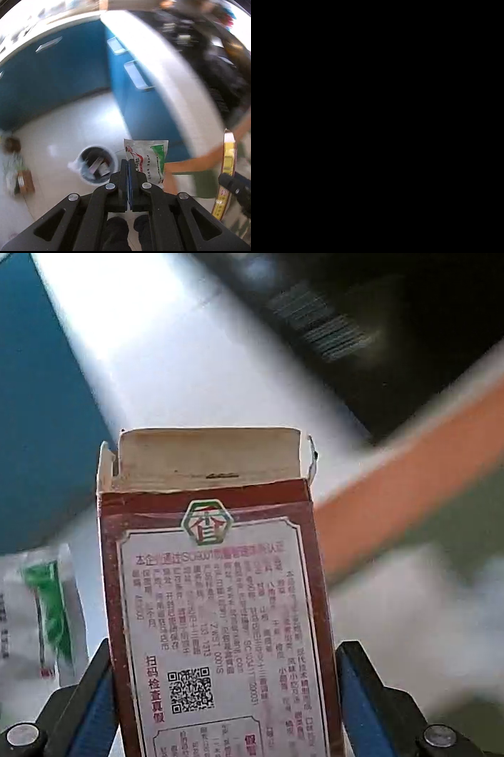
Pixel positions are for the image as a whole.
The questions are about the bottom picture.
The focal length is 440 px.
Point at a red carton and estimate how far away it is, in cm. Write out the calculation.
Pixel: (227, 680)
Endpoints: (112, 670), (333, 648)
Apparent size = √((333 − 112)² + (670 − 648)²) = 222 px
True size ≈ 5.3 cm
Depth = focal length × true size ÷ apparent size = 440 × 5.3 ÷ 222 = 10.5 cm
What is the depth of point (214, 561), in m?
0.106
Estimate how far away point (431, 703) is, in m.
0.147
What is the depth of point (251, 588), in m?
0.105
